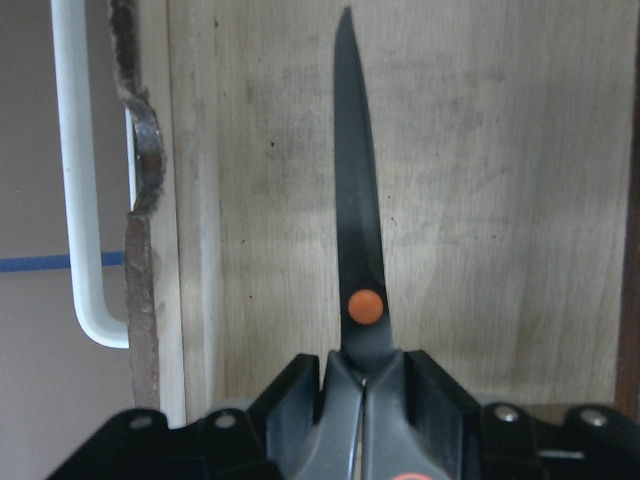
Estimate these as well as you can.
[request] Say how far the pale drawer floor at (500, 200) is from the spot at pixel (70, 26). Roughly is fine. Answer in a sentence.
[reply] Measured point to point, the pale drawer floor at (500, 200) and the spot at pixel (70, 26) are 20 cm apart.
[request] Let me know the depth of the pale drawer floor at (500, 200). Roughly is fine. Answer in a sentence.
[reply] By my estimate, the pale drawer floor at (500, 200) is 23 cm from the camera.
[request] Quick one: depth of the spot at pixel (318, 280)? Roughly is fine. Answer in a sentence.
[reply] By my estimate, the spot at pixel (318, 280) is 23 cm from the camera.
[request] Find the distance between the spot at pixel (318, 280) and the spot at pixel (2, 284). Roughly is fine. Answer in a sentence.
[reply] The spot at pixel (2, 284) lies at a distance from the spot at pixel (318, 280) of about 25 cm.
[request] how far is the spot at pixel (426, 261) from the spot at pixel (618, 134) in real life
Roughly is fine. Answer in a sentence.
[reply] The distance separating the spot at pixel (618, 134) and the spot at pixel (426, 261) is roughly 11 cm.
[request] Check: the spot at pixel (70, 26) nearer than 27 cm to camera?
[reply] yes
